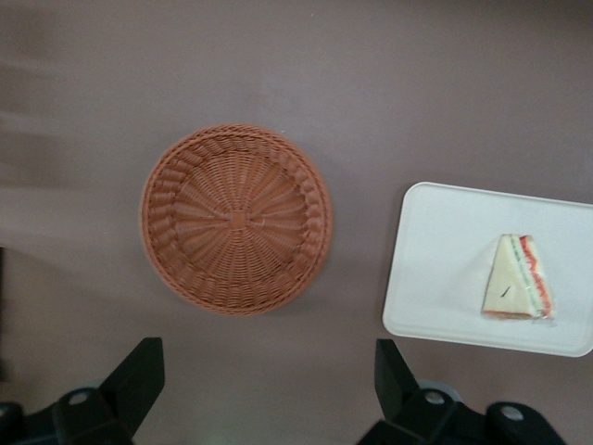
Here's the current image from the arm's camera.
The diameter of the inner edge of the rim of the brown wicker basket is 275 millimetres.
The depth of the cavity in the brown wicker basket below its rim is 43 millimetres.
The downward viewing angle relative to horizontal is 82 deg.
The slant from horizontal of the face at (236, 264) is 1 deg.
